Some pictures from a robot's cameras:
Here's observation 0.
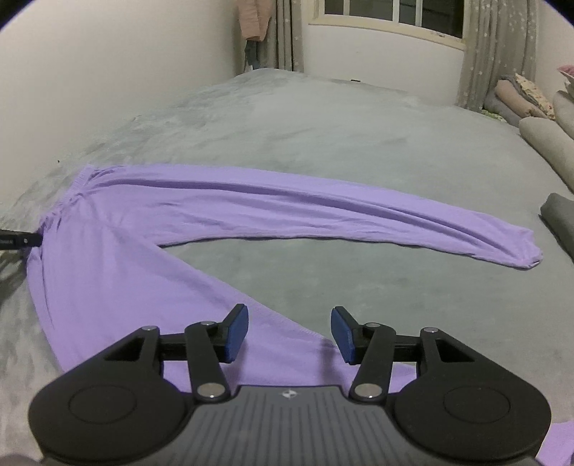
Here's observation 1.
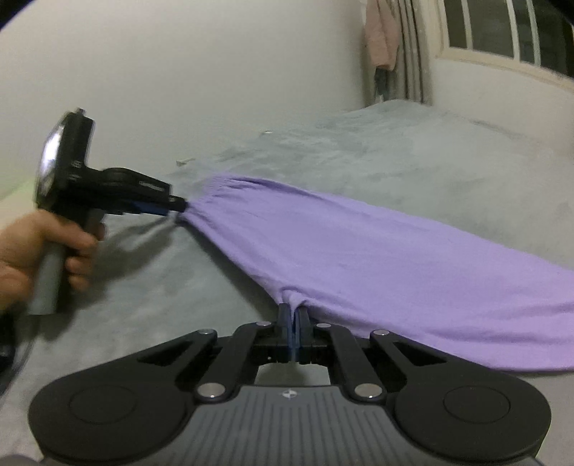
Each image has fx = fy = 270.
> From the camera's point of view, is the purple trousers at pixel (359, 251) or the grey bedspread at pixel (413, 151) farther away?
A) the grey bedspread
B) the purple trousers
A
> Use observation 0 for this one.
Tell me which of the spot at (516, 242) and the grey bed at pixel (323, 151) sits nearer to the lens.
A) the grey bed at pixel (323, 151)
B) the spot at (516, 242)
B
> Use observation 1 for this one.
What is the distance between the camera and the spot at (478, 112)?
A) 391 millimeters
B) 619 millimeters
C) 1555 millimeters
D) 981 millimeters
C
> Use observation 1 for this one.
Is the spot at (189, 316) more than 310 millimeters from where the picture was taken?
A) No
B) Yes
A
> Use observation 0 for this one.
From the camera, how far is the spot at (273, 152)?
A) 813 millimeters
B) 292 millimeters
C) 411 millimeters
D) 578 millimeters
C
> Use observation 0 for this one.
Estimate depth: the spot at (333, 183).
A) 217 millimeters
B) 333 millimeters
B
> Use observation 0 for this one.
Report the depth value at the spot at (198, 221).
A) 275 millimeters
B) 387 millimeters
A
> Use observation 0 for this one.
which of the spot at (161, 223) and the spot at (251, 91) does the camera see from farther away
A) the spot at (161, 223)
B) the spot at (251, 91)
B
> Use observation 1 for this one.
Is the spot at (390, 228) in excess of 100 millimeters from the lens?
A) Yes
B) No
A
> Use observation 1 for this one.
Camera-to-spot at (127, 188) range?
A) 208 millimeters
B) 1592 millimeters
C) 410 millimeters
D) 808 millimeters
A
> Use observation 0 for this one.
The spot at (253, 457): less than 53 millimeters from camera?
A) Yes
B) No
A
